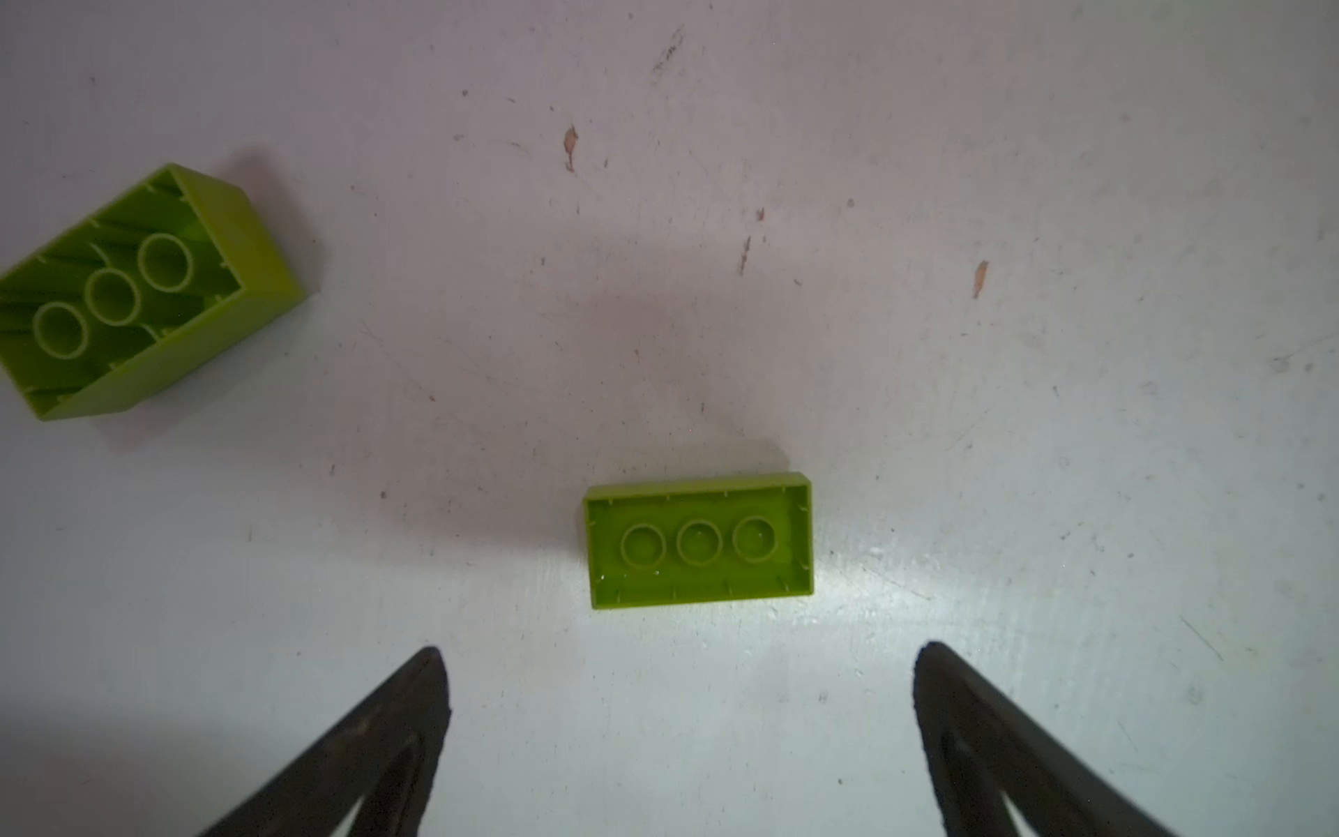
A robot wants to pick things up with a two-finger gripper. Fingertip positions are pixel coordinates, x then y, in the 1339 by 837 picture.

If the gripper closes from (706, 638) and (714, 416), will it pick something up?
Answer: Yes

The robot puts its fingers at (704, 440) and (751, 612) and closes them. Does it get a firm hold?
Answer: Yes

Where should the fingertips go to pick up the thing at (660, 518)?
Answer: [[693, 438], [703, 619]]

